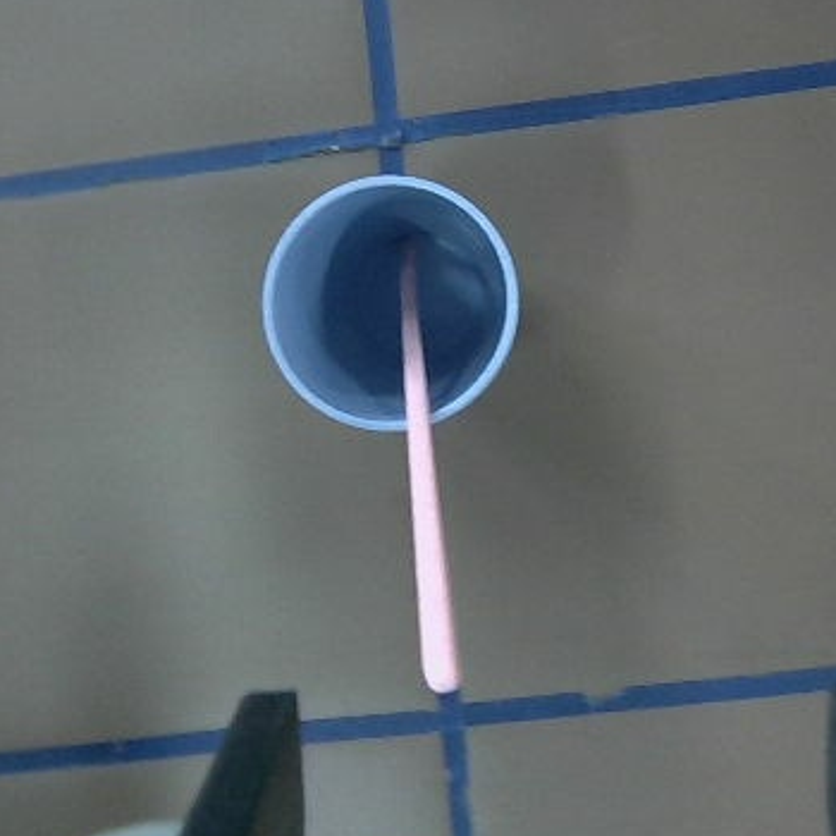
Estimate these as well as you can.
The off-center distance of the chopstick at pixel <426, 524> from the gripper centerline is 2.9 cm left.
Right now, the cup at pixel <392, 302> is 29.4 cm from the gripper tips.
Looking down the gripper's axis, the fingertips are behind the chopstick at pixel <426, 524> by 18.1 cm.
